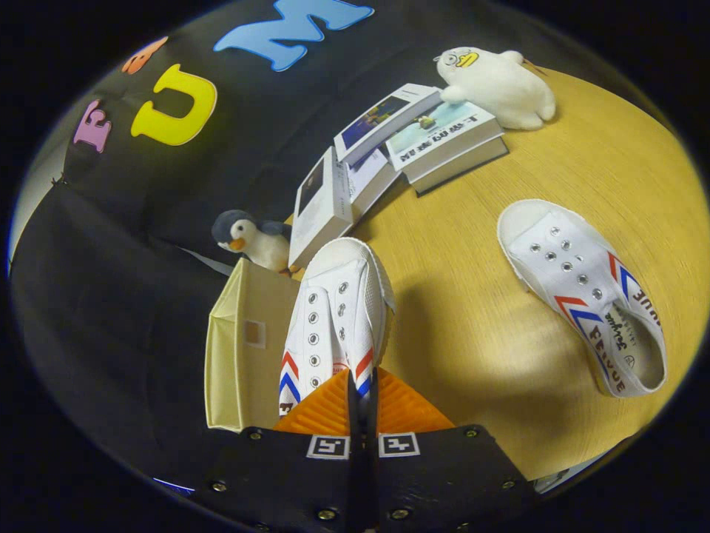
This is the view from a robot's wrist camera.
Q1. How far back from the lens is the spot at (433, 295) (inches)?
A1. roughly 11.0 inches

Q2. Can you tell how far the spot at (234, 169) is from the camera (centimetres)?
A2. roughly 70.3 centimetres

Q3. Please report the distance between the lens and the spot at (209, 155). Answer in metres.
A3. roughly 0.637 metres

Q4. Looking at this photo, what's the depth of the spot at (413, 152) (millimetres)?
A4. roughly 303 millimetres

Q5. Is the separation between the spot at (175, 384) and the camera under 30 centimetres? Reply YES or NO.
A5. NO

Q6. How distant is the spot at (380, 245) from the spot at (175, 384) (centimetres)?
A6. roughly 99.9 centimetres

